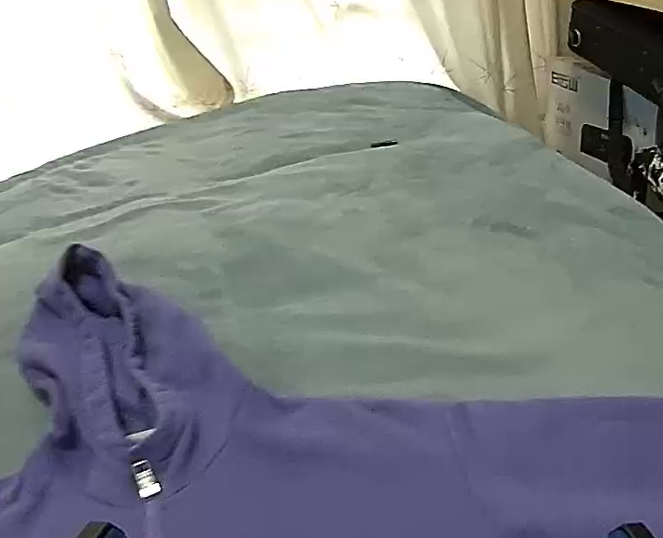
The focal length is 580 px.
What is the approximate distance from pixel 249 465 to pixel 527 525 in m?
0.21

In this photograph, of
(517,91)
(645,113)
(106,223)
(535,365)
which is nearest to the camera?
(535,365)

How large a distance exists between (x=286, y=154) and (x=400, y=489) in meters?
0.66

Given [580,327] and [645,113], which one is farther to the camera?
[645,113]

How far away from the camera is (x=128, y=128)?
1.21m

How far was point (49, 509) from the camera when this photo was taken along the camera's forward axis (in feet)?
1.28

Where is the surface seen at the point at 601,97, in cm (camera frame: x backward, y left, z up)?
(-110.7, -57.0, 39.1)

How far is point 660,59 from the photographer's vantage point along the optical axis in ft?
2.84

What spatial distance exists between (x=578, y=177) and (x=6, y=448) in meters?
0.77

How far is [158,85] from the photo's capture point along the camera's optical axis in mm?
1175

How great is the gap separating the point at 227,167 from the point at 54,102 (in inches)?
20.86

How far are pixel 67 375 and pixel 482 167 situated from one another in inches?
23.83

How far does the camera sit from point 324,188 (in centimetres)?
80.0

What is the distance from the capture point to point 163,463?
41.4 centimetres

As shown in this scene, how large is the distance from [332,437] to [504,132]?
667 mm

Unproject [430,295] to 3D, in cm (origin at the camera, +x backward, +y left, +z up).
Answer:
(-57.2, -9.9, -2.5)

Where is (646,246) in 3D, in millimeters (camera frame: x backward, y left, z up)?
(-595, -362, 38)

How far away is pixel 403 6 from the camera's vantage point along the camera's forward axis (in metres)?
1.22

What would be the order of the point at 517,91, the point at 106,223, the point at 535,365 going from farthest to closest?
the point at 517,91 > the point at 106,223 > the point at 535,365

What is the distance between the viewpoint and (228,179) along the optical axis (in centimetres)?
87.9

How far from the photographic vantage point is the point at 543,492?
0.34 m

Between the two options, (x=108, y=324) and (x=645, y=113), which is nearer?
(x=108, y=324)

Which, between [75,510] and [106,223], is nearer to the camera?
[75,510]
